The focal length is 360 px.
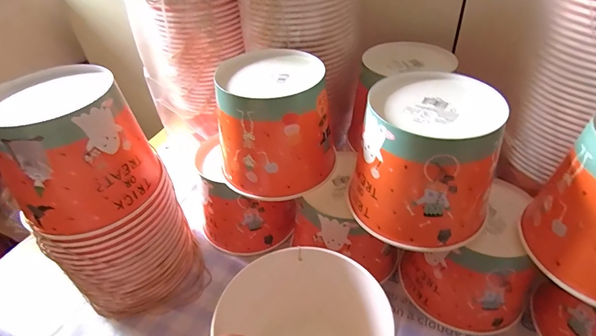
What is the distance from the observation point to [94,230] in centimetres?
40.3

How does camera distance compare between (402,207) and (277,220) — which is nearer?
(402,207)

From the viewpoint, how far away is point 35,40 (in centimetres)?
113.6

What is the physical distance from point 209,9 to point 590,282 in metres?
0.557

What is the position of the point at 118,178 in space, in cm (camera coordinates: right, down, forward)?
(-19.6, 1.1, 39.8)

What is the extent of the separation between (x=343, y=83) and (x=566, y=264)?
14.45 inches

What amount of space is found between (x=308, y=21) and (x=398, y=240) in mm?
301

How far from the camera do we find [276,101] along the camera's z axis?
15.63 inches

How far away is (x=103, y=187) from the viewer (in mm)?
389

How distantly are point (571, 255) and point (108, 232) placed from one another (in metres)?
0.474

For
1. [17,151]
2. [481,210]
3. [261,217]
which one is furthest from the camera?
[261,217]

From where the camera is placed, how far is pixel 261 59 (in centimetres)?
47.9

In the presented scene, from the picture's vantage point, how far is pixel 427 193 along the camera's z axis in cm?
34.9

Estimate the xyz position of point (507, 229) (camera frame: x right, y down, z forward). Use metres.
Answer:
(0.244, 0.071, 0.422)

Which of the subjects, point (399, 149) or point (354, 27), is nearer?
point (399, 149)

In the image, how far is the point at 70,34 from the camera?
3.999ft

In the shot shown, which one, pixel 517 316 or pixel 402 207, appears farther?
pixel 517 316

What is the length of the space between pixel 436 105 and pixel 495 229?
0.168 metres

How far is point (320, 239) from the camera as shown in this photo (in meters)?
0.468

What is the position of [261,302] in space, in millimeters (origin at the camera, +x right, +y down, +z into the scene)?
(-38, 141, 384)

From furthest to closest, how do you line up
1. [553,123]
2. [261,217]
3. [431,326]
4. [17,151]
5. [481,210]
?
[261,217] > [431,326] > [553,123] > [481,210] > [17,151]

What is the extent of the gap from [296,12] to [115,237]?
13.90 inches

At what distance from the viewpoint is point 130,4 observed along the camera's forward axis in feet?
1.825
